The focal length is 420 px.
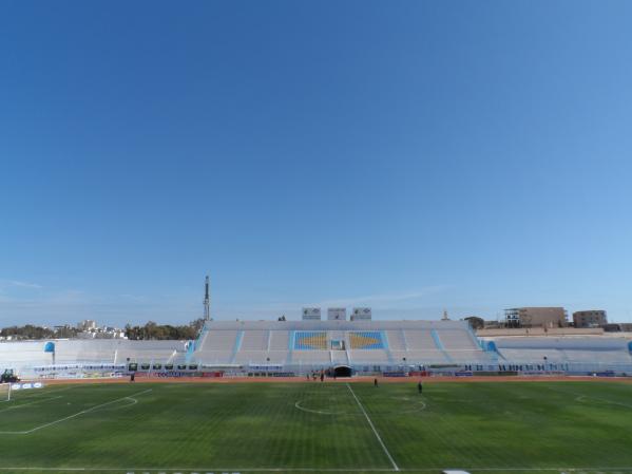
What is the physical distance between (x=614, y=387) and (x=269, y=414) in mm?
44178

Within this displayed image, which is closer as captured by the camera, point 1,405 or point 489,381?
point 1,405

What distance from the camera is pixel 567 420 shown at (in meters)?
32.5

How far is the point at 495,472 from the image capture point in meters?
20.4

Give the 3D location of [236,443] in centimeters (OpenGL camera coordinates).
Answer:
(-480, -1260, -2577)

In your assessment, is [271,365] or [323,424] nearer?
[323,424]

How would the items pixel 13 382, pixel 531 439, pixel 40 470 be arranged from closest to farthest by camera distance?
pixel 40 470 < pixel 531 439 < pixel 13 382

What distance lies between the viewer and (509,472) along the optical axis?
20.4 m

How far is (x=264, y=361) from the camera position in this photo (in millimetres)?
79751

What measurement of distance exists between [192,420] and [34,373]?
52.7 metres

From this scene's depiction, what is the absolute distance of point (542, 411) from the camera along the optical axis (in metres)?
36.4

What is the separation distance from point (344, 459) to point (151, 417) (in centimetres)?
1952

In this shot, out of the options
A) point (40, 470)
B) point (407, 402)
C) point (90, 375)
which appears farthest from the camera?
point (90, 375)

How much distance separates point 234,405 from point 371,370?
33902 millimetres

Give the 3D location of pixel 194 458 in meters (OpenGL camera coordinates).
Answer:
(-6.50, -11.91, -22.74)

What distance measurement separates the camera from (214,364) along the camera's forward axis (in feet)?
237

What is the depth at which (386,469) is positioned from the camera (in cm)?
2093

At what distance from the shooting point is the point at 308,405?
3927 cm

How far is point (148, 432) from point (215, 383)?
32123 mm

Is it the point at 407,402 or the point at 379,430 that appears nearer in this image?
the point at 379,430

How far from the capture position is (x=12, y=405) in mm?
41499

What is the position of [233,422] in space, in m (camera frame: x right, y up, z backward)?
(-6.22, -14.09, -32.06)

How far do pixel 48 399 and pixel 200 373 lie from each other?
1037 inches
